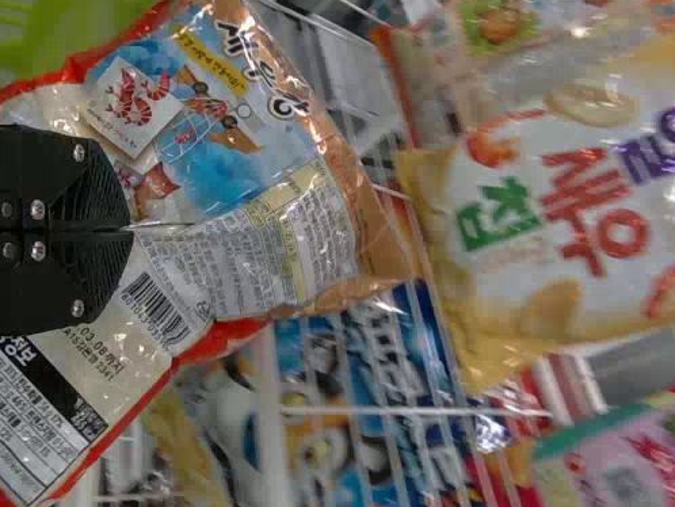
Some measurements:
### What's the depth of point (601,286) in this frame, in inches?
About 12.7 inches from the camera.

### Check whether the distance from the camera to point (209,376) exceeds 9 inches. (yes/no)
Yes.

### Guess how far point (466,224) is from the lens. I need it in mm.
About 363 millimetres from the camera.

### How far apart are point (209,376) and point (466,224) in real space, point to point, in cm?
It comes to 24.2 centimetres.

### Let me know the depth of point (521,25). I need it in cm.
Maybe 40.1 centimetres.

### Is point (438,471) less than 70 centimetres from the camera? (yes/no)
Yes.

